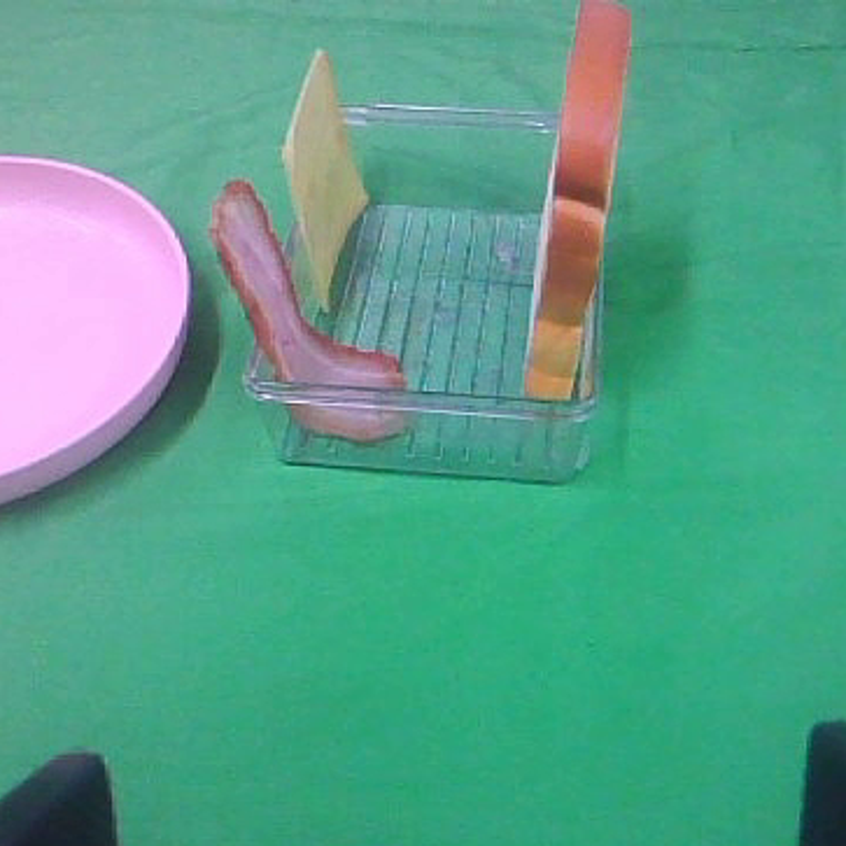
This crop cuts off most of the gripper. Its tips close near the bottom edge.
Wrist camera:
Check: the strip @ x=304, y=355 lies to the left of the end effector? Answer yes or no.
yes
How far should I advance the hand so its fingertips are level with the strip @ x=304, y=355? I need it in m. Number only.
0.347
